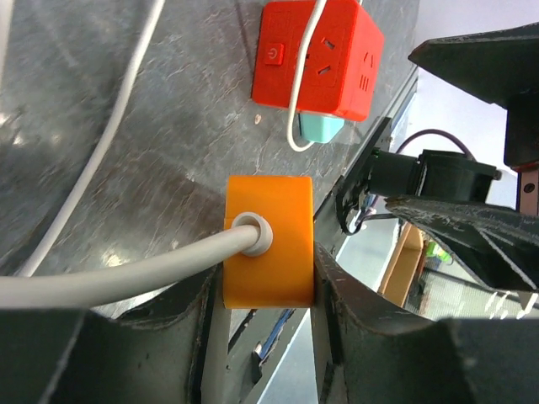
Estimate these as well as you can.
If a function returns true when its first argument is farther from the camera, does `check(the red cube socket, the orange block @ column 278, row 278)` return true? -> yes
After a quarter turn clockwise of the image, which of the red cube socket or the teal plug lies closer to the right edge? -> the red cube socket
Judging by the camera image, is 'the gripper is not to the right of the red cube socket' false or true? -> true
